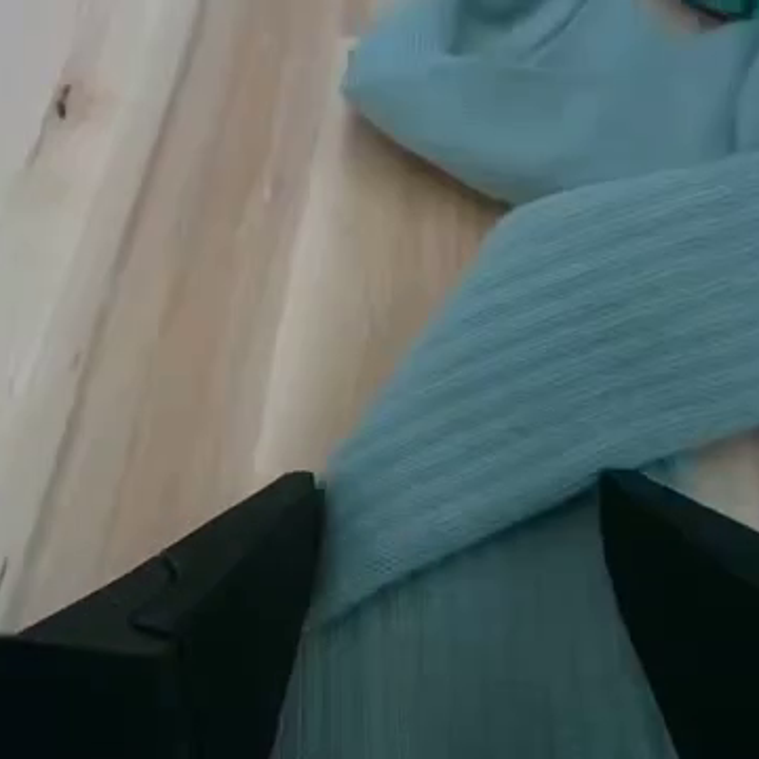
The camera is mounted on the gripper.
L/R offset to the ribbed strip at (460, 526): 0.1 cm left
